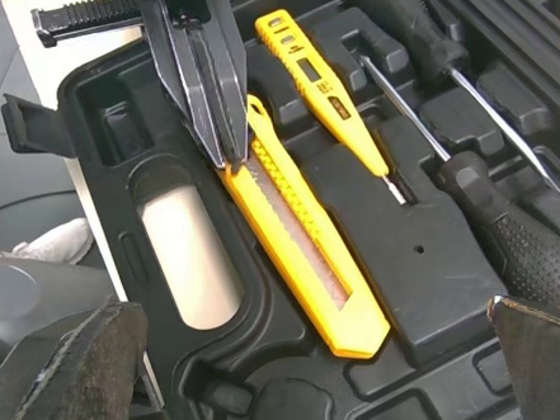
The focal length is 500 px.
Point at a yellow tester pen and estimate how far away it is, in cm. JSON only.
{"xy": [321, 74], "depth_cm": 22.5}
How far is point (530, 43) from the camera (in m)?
0.20
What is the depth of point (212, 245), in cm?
21.3
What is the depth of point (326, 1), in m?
0.26
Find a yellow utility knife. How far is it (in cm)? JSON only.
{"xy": [309, 253], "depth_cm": 19.0}
